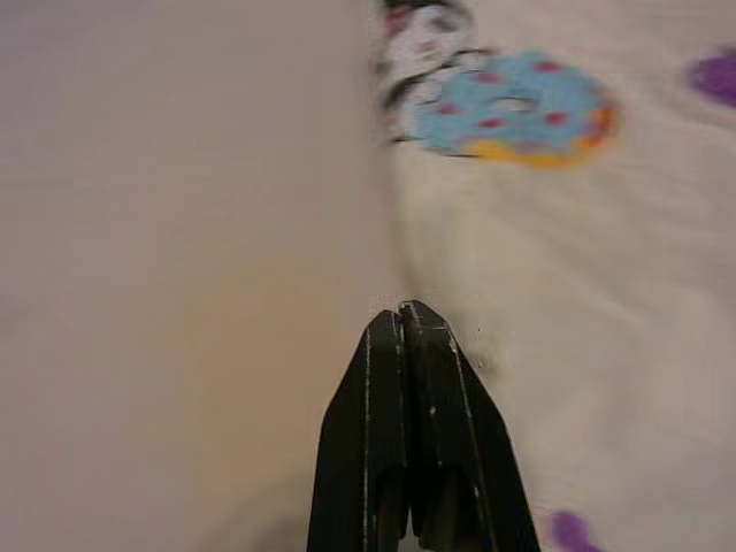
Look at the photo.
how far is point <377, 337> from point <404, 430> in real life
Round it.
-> 0.02 m
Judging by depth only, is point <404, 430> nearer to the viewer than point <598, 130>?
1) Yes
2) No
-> 1
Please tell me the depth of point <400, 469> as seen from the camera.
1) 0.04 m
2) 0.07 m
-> 2
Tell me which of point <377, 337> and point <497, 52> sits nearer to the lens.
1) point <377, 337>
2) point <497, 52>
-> 1
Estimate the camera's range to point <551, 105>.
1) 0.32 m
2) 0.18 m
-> 1
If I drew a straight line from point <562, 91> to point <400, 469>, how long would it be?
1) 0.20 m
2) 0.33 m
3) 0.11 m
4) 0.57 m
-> 2
